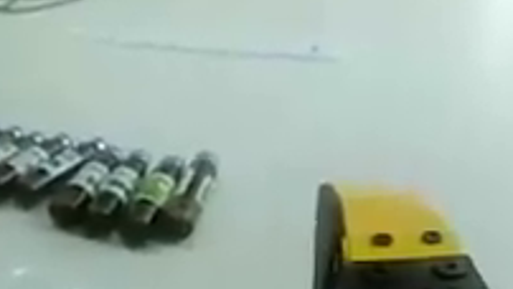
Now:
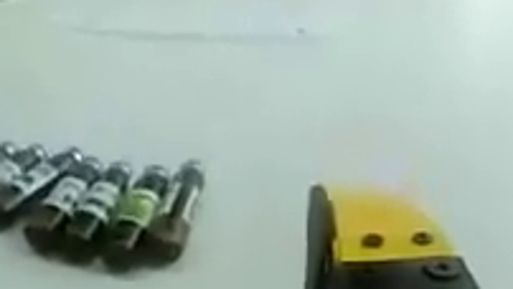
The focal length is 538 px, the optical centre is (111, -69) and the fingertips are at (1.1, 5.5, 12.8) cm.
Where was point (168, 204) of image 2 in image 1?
[183, 186]
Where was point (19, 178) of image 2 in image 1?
[45, 162]
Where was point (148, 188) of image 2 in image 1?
[164, 173]
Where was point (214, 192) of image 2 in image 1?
[226, 181]
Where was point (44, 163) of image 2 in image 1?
[69, 150]
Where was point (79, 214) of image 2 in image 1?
[101, 193]
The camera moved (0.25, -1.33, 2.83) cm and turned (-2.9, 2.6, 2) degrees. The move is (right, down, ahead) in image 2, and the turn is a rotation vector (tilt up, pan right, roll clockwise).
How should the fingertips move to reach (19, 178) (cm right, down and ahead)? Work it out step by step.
Match in image 1: (45, 162)
Lens distortion: too large to triangulate
Estimated depth ≈ 26.6 cm
Right of the camera ≈ -5.0 cm
Down from the camera ≈ 13.4 cm
From the fingertips = (right, down, depth) − fingertips = (-5.0, 13.4, 26.6) − (1.1, 5.5, 12.8) = (-6.1, 7.9, 13.8) cm
If I closed now, would that point be between the fingertips? no
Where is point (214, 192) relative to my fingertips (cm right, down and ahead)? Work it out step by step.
Match in image 1: (226, 181)
Lens distortion: large, but it has little effect on this depth
With the camera's turn undone = (226, 181) rotated by (2.9, -2.6, -2) degrees = (206, 143)
Disparity in y = 143 − 192 = -49 px
Pixels from centre = 143 − (-69) = 212 px
Depth = (focal length × move down − pixels from centre × move ahead) ÷ disparity = (538 × (-1.33) − 212 × 2.83) ÷ (-49) = (-715.54 − 599.96) ÷ (-49) = -1315.5 ÷ (-49) = 26.8 cm
Right of the camera ≈ 5.7 cm
Down from the camera ≈ 14.4 cm
From the fingertips = (right, down, depth) − fingertips = (5.7, 14.4, 26.8) − (1.1, 5.5, 12.8) = (4.6, 8.9, 14.0) cm
If I closed now, would that point be between the fingertips? no
